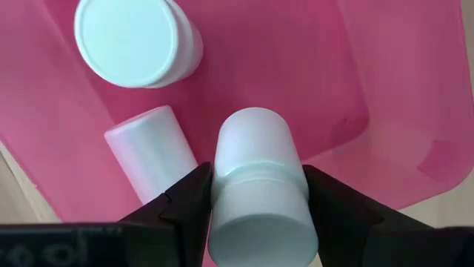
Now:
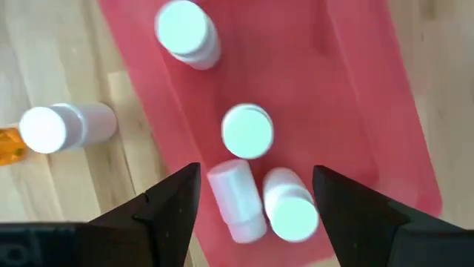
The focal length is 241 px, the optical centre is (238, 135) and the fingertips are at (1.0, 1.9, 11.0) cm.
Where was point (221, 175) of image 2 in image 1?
[126, 132]
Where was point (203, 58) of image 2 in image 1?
out of view
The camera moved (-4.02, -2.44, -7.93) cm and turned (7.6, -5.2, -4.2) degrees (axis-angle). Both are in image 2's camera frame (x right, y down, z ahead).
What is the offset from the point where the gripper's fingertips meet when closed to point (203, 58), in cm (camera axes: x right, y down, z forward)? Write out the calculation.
Match in image 1: out of view, so can't triangulate
Depth by eye ≈ 18.6 cm
Right of the camera = (x - centre x) · depth / focal length = (203 - 238) · 18.6 / 241 = -2.7 cm
Down from the camera = (y - centre y) · depth / focal length = (58 - 135) · 18.6 / 241 = -5.9 cm
From the fingertips = (right, down, depth) - fingertips = (-2.7, -5.9, 18.6) - (1.0, 1.9, 11.0) = (-3.7, -7.8, 7.6) cm
Between the fingers? no
